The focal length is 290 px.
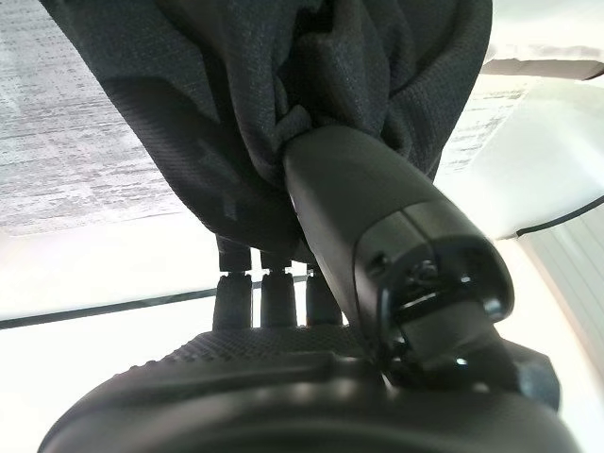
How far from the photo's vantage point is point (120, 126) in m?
1.027

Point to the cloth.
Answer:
(284, 84)

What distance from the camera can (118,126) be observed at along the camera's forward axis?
1.025 meters
